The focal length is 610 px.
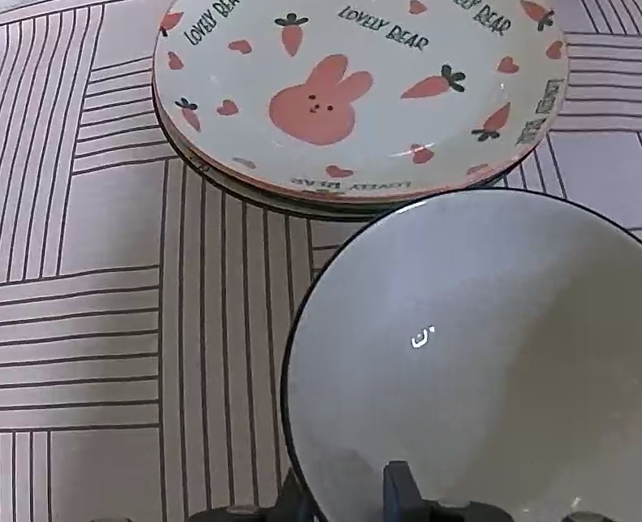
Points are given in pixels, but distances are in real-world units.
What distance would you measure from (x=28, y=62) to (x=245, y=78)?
0.550 ft

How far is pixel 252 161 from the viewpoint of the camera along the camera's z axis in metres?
0.261

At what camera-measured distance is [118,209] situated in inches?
11.79

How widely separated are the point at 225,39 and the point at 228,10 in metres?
0.019

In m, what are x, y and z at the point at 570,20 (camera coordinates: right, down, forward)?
(0.154, -0.157, 0.342)

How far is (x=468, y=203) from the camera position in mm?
157

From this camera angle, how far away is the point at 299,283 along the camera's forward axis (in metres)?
0.275

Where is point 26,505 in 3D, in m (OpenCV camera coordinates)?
(-0.136, 0.107, 0.237)

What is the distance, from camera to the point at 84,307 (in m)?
0.278

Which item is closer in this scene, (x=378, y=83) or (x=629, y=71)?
(x=378, y=83)

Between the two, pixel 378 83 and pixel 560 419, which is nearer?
pixel 560 419

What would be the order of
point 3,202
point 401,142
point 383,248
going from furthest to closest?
point 3,202 → point 401,142 → point 383,248

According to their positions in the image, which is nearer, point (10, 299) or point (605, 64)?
point (10, 299)

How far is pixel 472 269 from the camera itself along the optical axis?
0.532ft

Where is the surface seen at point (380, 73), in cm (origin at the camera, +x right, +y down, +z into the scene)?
(2.9, -9.5, 29.5)

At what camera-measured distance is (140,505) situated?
0.778 ft

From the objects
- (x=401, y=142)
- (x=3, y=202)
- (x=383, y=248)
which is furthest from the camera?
(x=3, y=202)

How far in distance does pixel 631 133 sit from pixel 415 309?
22.3 cm

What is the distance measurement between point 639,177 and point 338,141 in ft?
0.525

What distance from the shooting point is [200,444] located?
0.813ft

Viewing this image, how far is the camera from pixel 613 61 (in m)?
0.326

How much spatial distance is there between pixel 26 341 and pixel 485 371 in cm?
21.9

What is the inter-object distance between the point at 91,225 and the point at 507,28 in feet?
0.781
